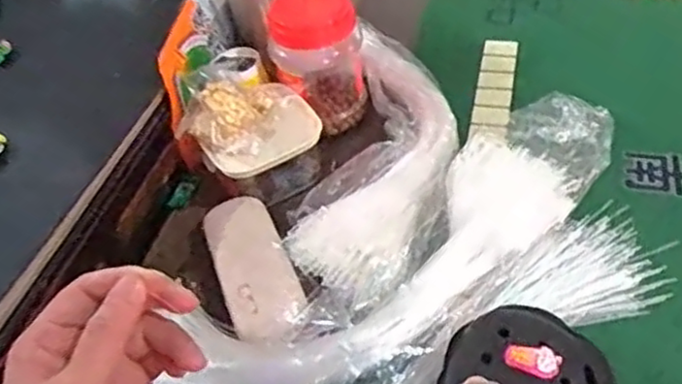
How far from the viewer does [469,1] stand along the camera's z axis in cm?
88.4

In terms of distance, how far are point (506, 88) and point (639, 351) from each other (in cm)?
33.0

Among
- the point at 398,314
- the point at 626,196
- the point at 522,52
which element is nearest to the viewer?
the point at 398,314

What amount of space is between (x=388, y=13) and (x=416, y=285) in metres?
0.515

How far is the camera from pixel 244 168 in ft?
2.074

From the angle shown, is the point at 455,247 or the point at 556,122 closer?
the point at 455,247

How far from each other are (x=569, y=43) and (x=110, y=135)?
54.5 centimetres

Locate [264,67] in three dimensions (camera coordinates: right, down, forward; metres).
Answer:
(-0.081, -0.134, 0.732)

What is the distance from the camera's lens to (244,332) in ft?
1.810

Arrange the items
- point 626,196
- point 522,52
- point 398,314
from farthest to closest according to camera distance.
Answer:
point 522,52
point 626,196
point 398,314

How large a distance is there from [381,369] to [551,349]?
0.402ft

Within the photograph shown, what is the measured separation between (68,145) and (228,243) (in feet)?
0.557

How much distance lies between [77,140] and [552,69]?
0.530m

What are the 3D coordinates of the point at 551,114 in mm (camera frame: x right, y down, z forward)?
(213, -79, 690)

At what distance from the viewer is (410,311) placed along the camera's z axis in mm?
551

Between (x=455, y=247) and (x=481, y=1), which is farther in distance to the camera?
(x=481, y=1)

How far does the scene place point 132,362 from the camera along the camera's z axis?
0.363m

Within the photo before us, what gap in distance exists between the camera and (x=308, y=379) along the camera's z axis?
53.2cm

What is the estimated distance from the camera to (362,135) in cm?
73.5

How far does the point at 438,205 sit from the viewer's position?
0.617 m

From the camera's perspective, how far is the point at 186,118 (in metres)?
0.647

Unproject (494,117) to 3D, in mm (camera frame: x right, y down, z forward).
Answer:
(161, -79, 718)

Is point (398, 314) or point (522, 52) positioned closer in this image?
point (398, 314)
